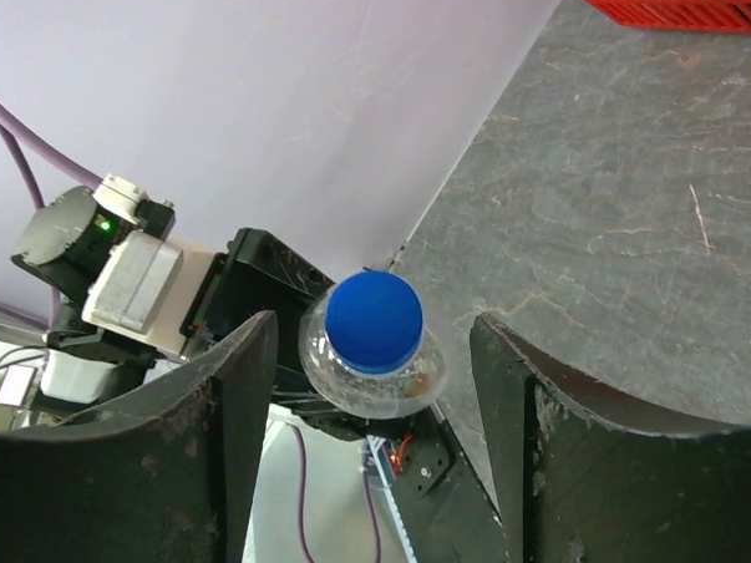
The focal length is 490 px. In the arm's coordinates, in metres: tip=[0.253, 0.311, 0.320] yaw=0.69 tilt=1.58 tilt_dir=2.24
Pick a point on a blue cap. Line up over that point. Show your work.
Blue cap: pixel (374, 321)
Going straight down, the gripper lands at: (373, 323)
Offset right in the image ≈ 0.004 m
Offset up in the image ≈ -0.002 m
Image right, in the arm's axes = (cos(yaw), sin(yaw)) = (cos(0.69), sin(0.69)) = (0.771, 0.637)
Image up, in the arm's axes = (-sin(yaw), cos(yaw)) = (-0.637, 0.771)
Move = offset right × image right + offset up × image up = 0.004 × (0.771, 0.637) + (-0.002) × (-0.637, 0.771) = (0.004, 0.001) m
Goal = tip + move = (0.253, 0.311) + (0.004, 0.001) = (0.257, 0.312) m
Distance to move = √(0.004² + 0.001²) = 0.004 m
Already lined up (within 0.02 m)? 0.004 < 0.02, so yes
